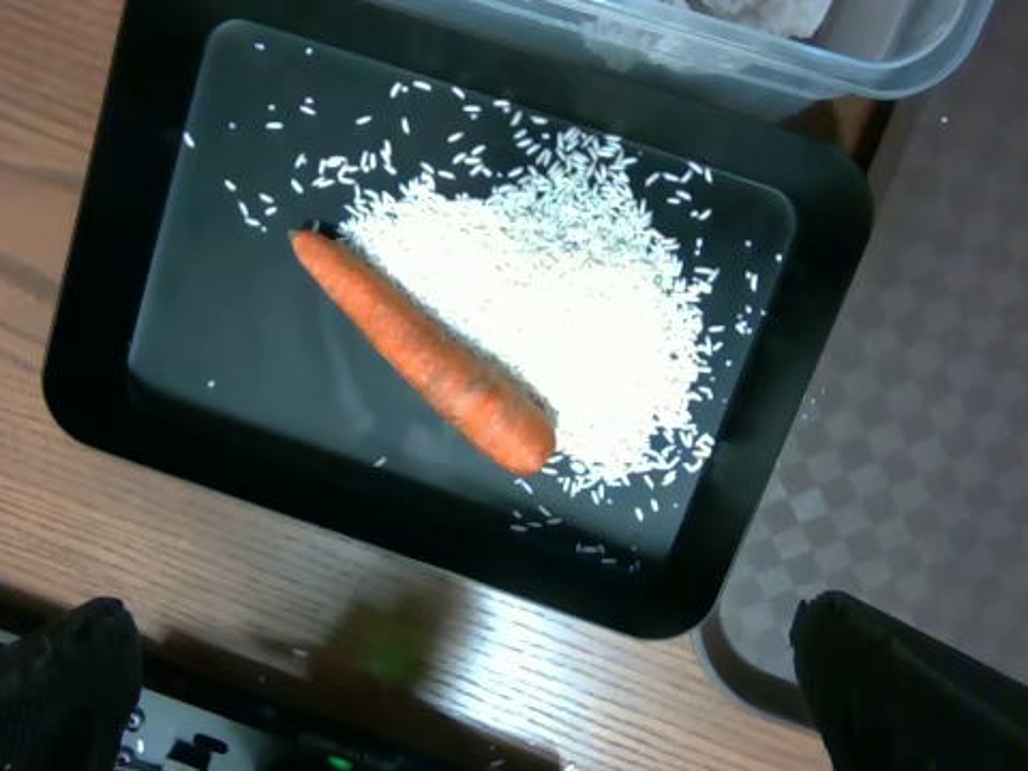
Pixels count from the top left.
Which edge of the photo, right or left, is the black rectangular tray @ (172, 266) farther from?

Right

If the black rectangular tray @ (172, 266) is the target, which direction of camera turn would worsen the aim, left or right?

Right

